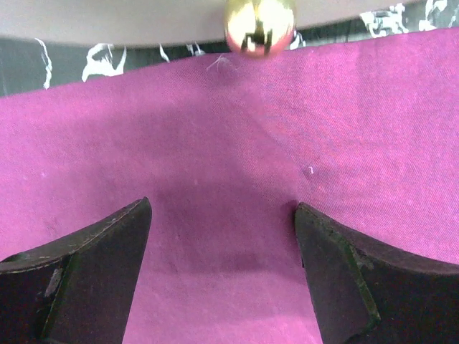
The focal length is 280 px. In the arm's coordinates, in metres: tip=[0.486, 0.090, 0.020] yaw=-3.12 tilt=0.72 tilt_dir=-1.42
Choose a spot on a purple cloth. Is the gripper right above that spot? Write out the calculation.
Purple cloth: at (345, 129)
Spot straight below the gripper: (222, 206)
Offset right in the image ≈ 0.062 m
Offset up in the image ≈ 0.043 m
Image right, in the arm's axes = (cos(yaw), sin(yaw)) = (cos(-3.12), sin(-3.12)) = (-1.000, -0.022)
Image up, in the arm's axes = (-sin(yaw), cos(yaw)) = (0.022, -1.000)
Move = offset right * image right + offset up * image up = 0.062 * (-1.000, -0.022) + 0.043 * (0.022, -1.000) = (-0.061, -0.044) m
Goal = tip + move = (0.486, 0.090) + (-0.061, -0.044) = (0.425, 0.046) m
Distance to move = sqrt((-0.061)^2 + (-0.044)^2) = 0.075 m
Lined up (within 0.02 m)? 0.075 >= 0.02, so no
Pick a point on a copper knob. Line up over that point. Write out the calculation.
Copper knob: at (259, 25)
Spot straight below the gripper: (222, 206)
Offset right in the image ≈ 0.019 m
Offset up in the image ≈ 0.072 m
Image right, in the arm's axes = (cos(yaw), sin(yaw)) = (cos(-3.12), sin(-3.12)) = (-1.000, -0.022)
Image up, in the arm's axes = (-sin(yaw), cos(yaw)) = (0.022, -1.000)
Move = offset right * image right + offset up * image up = 0.019 * (-1.000, -0.022) + 0.072 * (0.022, -1.000) = (-0.017, -0.072) m
Goal = tip + move = (0.486, 0.090) + (-0.017, -0.072) = (0.469, 0.018) m
Distance to move = sqrt((-0.017)^2 + (-0.072)^2) = 0.074 m
Lined up before moving (within 0.02 m)? 0.074 >= 0.02, so no
